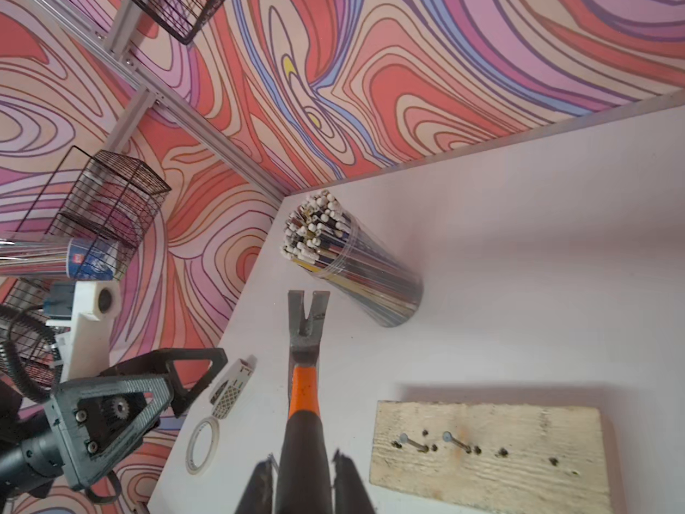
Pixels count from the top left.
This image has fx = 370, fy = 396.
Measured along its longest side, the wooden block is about twenty centimetres.
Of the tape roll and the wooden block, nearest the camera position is the wooden block.
